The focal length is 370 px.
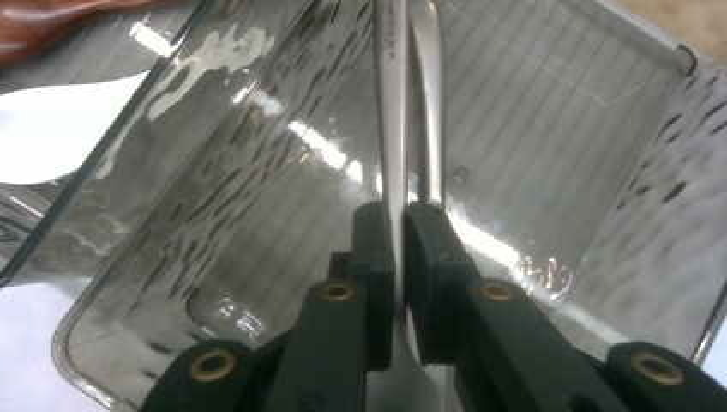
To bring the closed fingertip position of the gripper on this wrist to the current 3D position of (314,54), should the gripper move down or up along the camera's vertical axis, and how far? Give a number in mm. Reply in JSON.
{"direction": "up", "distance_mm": 60}

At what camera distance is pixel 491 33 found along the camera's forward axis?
0.646 ft

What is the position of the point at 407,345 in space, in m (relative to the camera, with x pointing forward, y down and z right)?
(0.087, 0.033, 0.010)

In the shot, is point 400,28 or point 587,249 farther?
point 587,249

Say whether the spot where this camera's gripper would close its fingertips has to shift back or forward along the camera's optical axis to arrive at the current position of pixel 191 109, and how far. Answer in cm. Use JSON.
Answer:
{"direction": "forward", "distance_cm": 1.8}

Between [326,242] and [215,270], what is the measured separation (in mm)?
53

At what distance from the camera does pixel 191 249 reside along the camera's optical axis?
0.447ft

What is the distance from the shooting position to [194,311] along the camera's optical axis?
168 mm

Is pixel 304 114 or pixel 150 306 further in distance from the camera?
pixel 304 114

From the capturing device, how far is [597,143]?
0.192m

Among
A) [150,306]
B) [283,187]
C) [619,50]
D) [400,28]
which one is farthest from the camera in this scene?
[619,50]

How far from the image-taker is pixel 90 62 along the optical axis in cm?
18.3

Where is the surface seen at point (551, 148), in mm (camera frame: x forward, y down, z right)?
(190, -29, 97)

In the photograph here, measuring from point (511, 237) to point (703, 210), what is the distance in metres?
0.072

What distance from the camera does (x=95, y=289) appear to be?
0.095 m

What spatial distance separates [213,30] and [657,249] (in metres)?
0.182

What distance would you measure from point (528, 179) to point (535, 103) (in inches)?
1.59

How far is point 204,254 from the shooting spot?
0.154 metres

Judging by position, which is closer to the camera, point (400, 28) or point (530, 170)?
point (400, 28)

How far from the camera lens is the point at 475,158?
187mm

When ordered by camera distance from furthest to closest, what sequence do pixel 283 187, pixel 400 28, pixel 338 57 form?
pixel 283 187
pixel 338 57
pixel 400 28

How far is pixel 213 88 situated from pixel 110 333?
0.289 ft

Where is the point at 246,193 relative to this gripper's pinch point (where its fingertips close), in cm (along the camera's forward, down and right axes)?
(4.4, -1.2, -5.8)

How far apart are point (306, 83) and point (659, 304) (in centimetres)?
15.0

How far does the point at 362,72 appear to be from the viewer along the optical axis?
0.621ft

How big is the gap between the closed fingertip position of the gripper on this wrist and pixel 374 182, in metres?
0.072

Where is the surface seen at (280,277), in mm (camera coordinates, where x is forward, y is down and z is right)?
(174, 33, -39)
